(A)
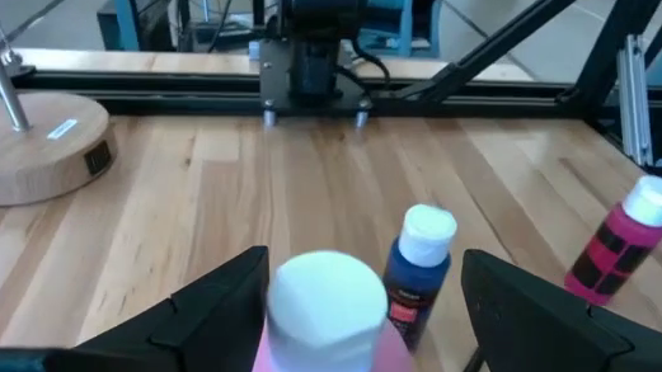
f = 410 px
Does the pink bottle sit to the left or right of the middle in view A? Right
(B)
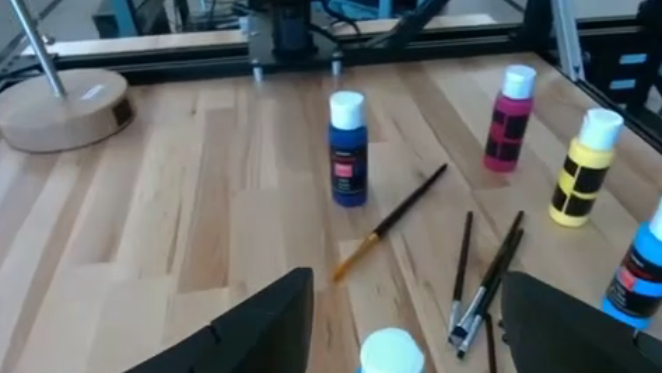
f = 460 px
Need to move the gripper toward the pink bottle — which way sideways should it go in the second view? Right
